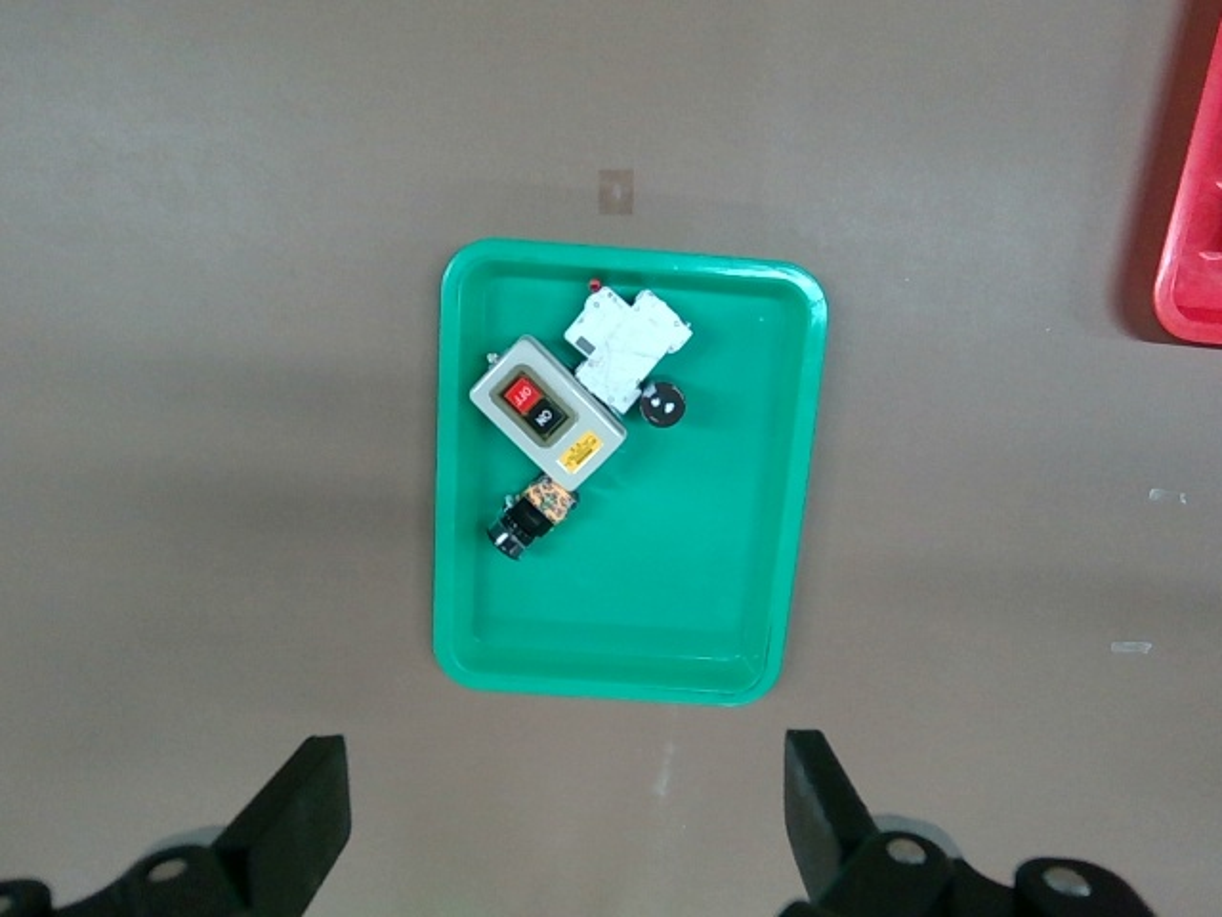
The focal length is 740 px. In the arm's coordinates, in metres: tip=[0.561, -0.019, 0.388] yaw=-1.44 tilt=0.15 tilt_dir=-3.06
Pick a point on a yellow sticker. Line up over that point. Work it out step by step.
Yellow sticker: at (579, 453)
Where the gripper would land: (605, 436)
Error right in the picture ≈ -0.018 m
Error up in the picture ≈ -0.011 m
Picture right, in the arm's axes = (cos(yaw), sin(yaw)) = (cos(-1.44), sin(-1.44)) = (0.130, -0.991)
Picture up, in the arm's axes = (-sin(yaw), cos(yaw)) = (0.991, 0.130)
Move = error right * picture right + error up * picture up = -0.018 * (0.130, -0.991) + (-0.011) * (0.991, 0.130) = (-0.013, 0.016) m
Goal = tip + move = (0.561, -0.019) + (-0.013, 0.016) = (0.548, -0.003) m
Distance to move = sqrt((-0.013)^2 + 0.016^2) = 0.021 m
Lined up before the move (within 0.02 m)? 0.021 >= 0.02, so no
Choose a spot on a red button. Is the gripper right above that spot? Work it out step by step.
Red button: at (524, 392)
Where the gripper would land: (605, 436)
Error right in the picture ≈ -0.052 m
Error up in the picture ≈ 0.032 m
Picture right, in the arm's axes = (cos(yaw), sin(yaw)) = (cos(-1.44), sin(-1.44)) = (0.130, -0.991)
Picture up, in the arm's axes = (-sin(yaw), cos(yaw)) = (0.991, 0.130)
Move = error right * picture right + error up * picture up = -0.052 * (0.130, -0.991) + 0.032 * (0.991, 0.130) = (0.025, 0.056) m
Goal = tip + move = (0.561, -0.019) + (0.025, 0.056) = (0.586, 0.037) m
Distance to move = sqrt(0.025^2 + 0.056^2) = 0.061 m
Lined up (within 0.02 m)? 0.061 >= 0.02, so no
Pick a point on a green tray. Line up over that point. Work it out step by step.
Green tray: at (652, 597)
Where the gripper would land: (605, 436)
Error right in the picture ≈ 0.032 m
Error up in the picture ≈ -0.137 m
Picture right, in the arm's axes = (cos(yaw), sin(yaw)) = (cos(-1.44), sin(-1.44)) = (0.130, -0.991)
Picture up, in the arm's axes = (-sin(yaw), cos(yaw)) = (0.991, 0.130)
Move = error right * picture right + error up * picture up = 0.032 * (0.130, -0.991) + (-0.137) * (0.991, 0.130) = (-0.132, -0.050) m
Goal = tip + move = (0.561, -0.019) + (-0.132, -0.050) = (0.429, -0.069) m
Distance to move = sqrt((-0.132)^2 + (-0.050)^2) = 0.141 m
Lined up before the move (within 0.02 m)? 0.141 >= 0.02, so no
